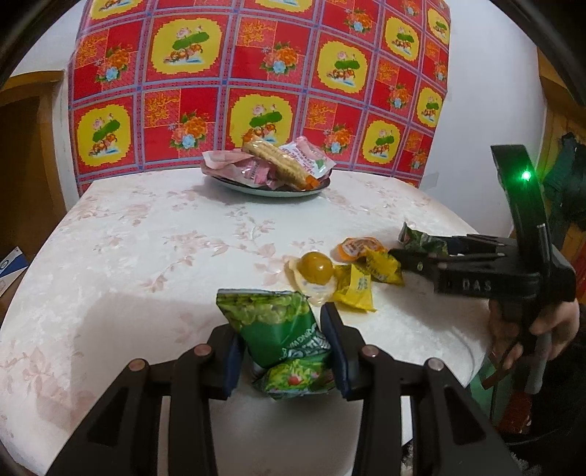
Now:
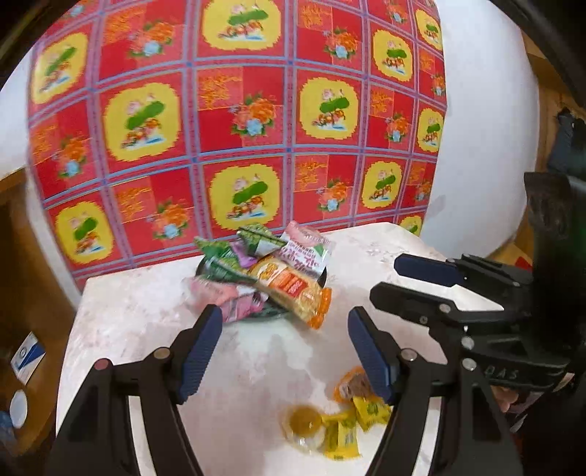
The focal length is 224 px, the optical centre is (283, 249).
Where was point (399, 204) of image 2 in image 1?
[396, 166]
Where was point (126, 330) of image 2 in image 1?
[129, 204]
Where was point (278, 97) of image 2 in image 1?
[302, 49]
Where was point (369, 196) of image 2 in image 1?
[369, 149]
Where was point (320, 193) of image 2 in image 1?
[326, 135]
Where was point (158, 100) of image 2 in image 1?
[205, 31]
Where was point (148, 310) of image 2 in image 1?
[155, 192]
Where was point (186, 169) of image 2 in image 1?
[215, 89]
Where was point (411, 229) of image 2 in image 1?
hidden
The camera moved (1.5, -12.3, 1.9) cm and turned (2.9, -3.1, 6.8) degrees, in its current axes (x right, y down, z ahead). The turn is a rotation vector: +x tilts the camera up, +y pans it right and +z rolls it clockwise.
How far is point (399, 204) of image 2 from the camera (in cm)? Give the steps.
In image 1: (396, 166)
Lens distortion: too large to triangulate
Estimated depth ≈ 49.4 cm
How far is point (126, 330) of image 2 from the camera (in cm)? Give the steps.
In image 1: (129, 204)
Lens distortion: too large to triangulate
Estimated depth ≈ 21.7 cm
